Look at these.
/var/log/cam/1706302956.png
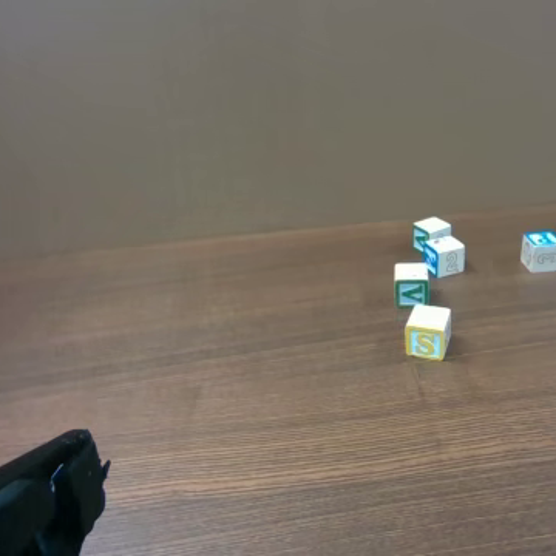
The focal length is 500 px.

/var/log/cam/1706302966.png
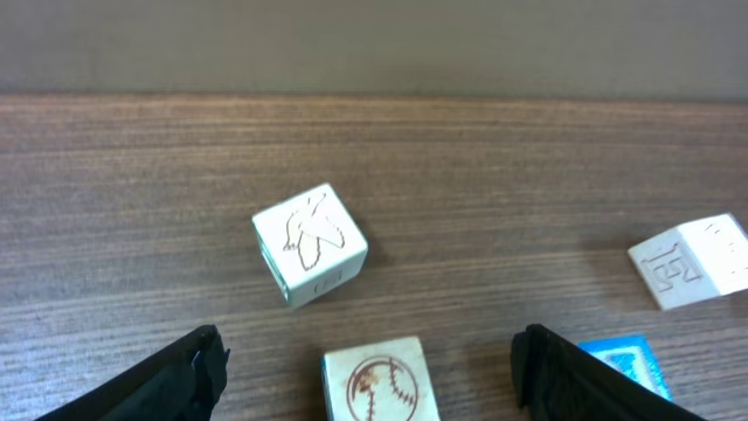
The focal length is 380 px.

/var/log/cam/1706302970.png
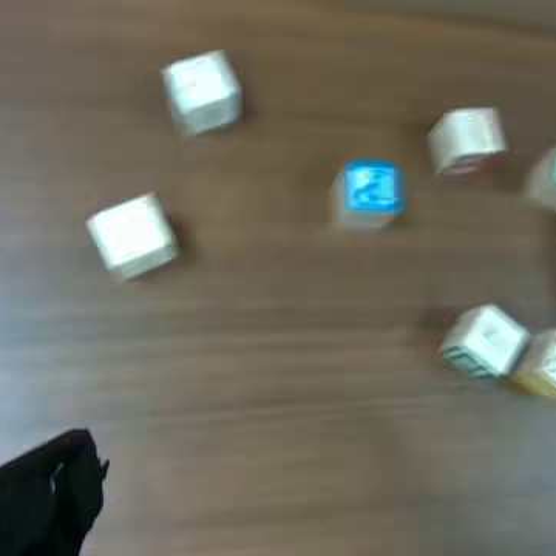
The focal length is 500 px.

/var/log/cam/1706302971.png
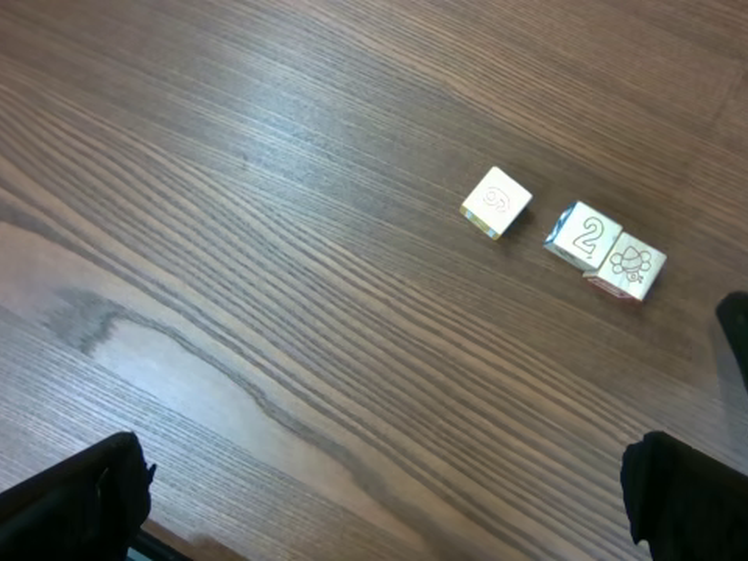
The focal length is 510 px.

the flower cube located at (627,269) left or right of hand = right
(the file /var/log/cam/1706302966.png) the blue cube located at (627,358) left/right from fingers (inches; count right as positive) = +3
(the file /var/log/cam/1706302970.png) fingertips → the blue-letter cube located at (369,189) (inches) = 8
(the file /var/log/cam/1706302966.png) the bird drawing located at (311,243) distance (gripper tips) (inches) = 2
